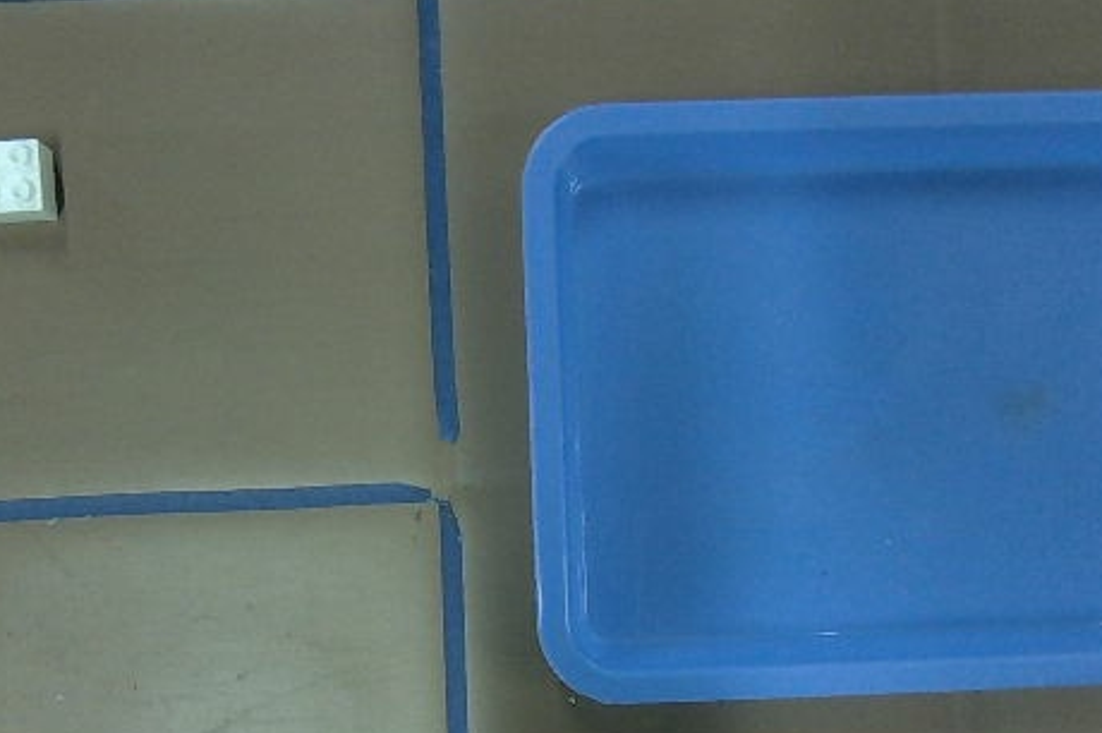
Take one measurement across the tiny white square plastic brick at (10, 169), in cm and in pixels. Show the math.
True size ≈ 3.6 cm
Opposite edges: (9, 139), (14, 221)
Apparent size = sqrt((14 - 9)^2 + (221 - 139)^2) = 82 px
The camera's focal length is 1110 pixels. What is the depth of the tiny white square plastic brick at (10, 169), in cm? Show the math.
Depth = focal length * true size / apparent size = 1110 * 3.6 / 82 = 48.7 cm
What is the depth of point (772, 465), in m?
0.525
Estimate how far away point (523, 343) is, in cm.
52.3
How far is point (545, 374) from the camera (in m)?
0.494
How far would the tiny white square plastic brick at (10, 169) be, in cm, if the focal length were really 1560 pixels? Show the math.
Depth = focal length * true size / apparent size = 1560 * 3.6 / 82 = 68.5 cm
